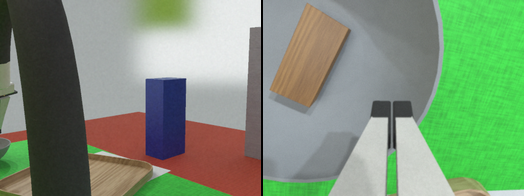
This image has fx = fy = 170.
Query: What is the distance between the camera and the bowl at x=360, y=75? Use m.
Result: 0.156
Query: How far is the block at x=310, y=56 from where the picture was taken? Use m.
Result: 0.126
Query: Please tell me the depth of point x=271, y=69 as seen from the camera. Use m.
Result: 0.143
